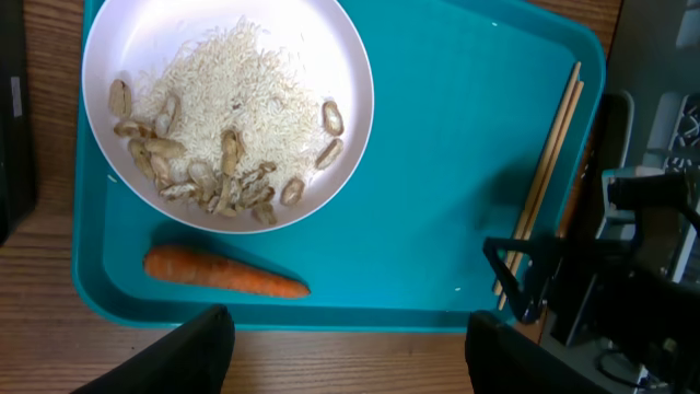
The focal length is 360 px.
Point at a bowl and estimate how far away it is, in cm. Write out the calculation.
Pixel: (142, 29)
Endpoints: (88, 116), (372, 116)
Apparent size = 372 − 88 = 284 px
True size ≈ 18.4 cm
Depth = focal length × true size / apparent size = 360 × 18.4 / 284 = 23.3 cm
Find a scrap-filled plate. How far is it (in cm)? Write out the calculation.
Pixel: (252, 60)
Endpoints: (88, 116), (372, 116)
Apparent size = 372 − 88 = 284 px
True size ≈ 18.4 cm
Depth = focal length × true size / apparent size = 360 × 18.4 / 284 = 23.3 cm
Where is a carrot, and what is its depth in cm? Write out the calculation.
Pixel: (181, 266)
Endpoints: (145, 259), (296, 281)
Apparent size = √((296 − 145)² + (281 − 259)²) = 153 px
True size ≈ 11.3 cm
Depth = focal length × true size / apparent size = 360 × 11.3 / 153 = 26.6 cm
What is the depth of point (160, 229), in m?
0.263
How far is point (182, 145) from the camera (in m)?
0.242
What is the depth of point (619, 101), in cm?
33.9
